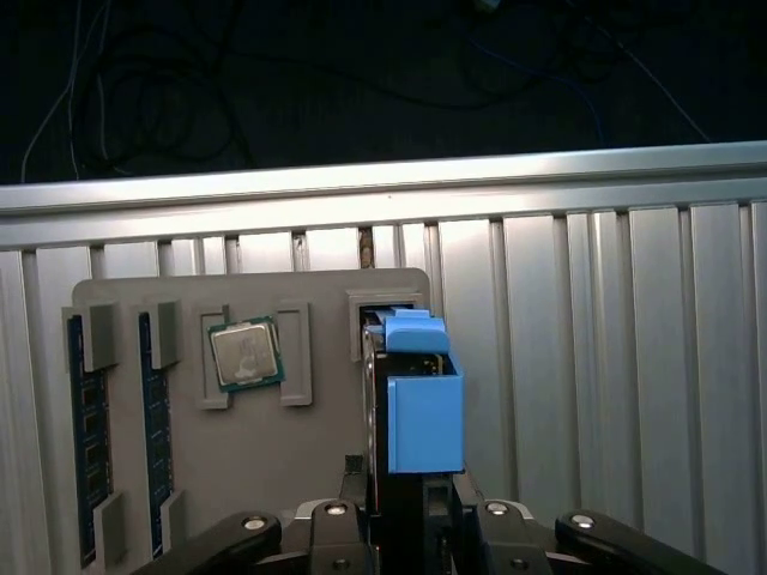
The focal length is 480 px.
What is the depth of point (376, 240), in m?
0.29
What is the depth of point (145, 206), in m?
0.28
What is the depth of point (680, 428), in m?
0.30
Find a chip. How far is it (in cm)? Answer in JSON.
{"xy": [246, 346], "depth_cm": 26.4}
